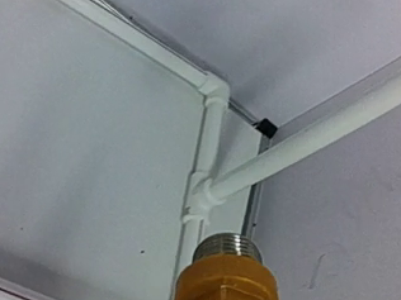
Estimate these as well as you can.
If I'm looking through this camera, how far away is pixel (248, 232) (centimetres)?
61.1
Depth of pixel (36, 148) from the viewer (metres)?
0.451
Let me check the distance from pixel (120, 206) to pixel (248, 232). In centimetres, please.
20.7
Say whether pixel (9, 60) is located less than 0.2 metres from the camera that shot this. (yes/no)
No
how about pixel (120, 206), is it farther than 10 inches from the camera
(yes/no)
Yes
